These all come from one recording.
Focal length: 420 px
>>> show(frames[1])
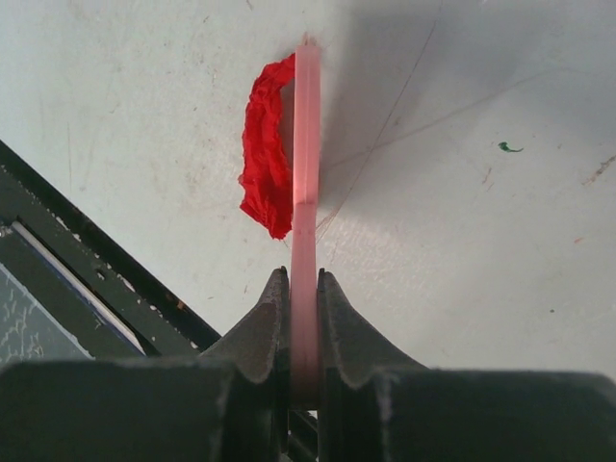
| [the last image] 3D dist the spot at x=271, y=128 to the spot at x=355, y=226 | 8 cm |
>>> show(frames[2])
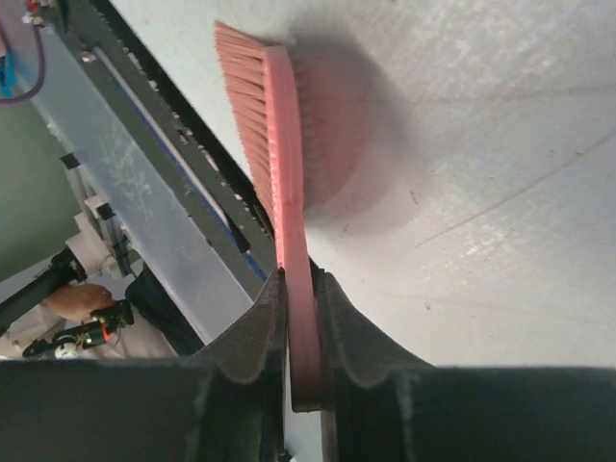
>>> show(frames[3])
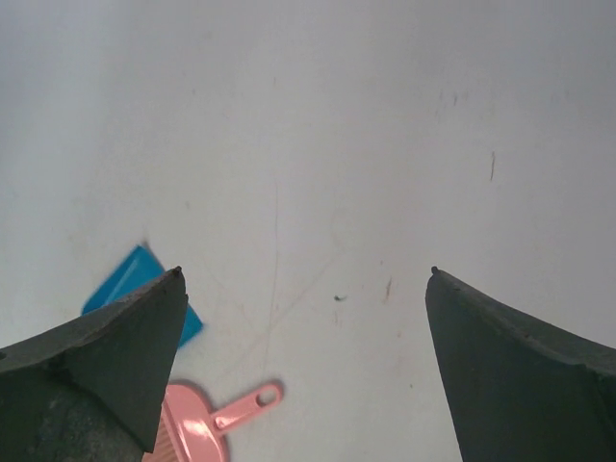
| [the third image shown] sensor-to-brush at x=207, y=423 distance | 42 cm |
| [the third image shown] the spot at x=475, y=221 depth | 35 cm |
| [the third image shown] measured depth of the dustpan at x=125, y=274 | 48 cm |
